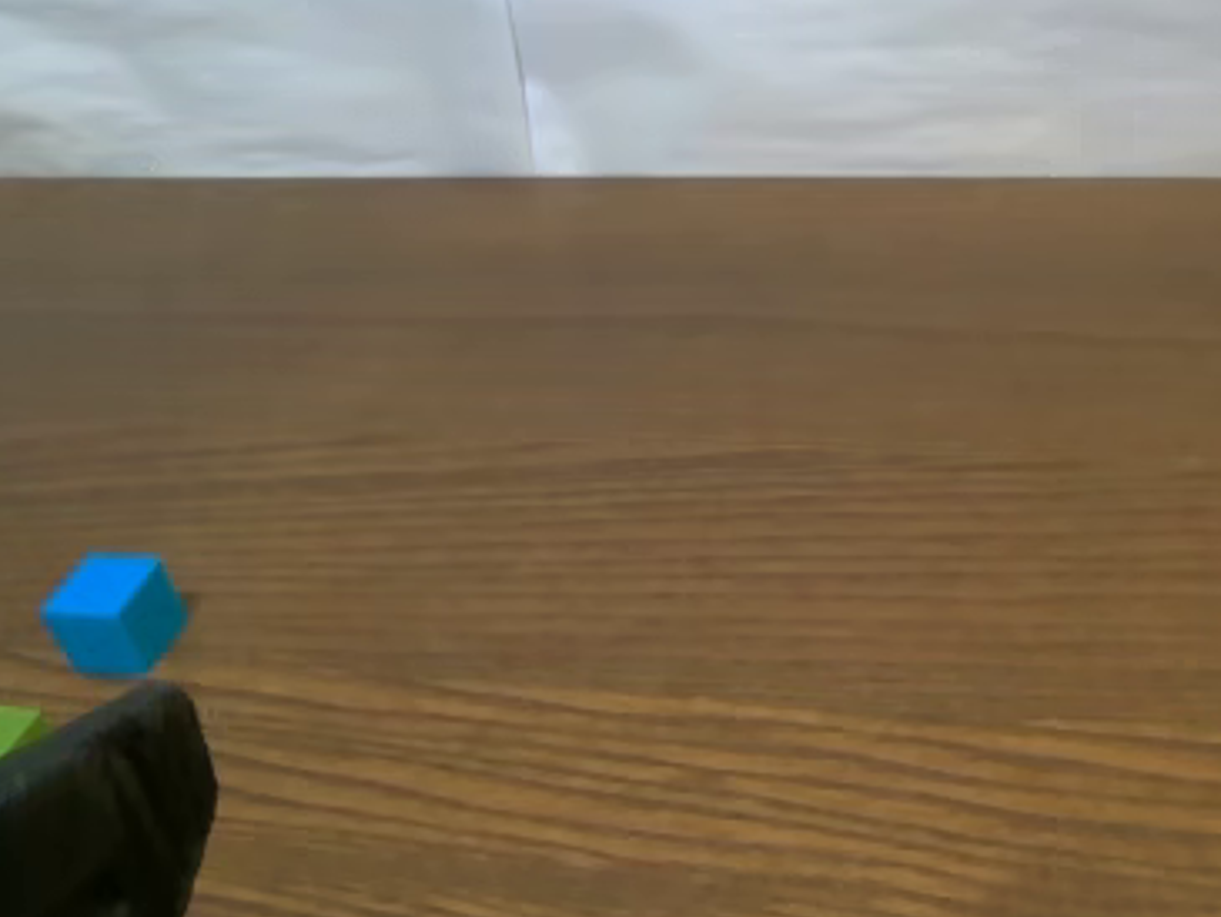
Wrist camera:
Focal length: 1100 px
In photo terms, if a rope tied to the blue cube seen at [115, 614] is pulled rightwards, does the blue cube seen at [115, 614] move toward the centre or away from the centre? toward the centre
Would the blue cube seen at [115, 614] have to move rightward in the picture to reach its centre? yes
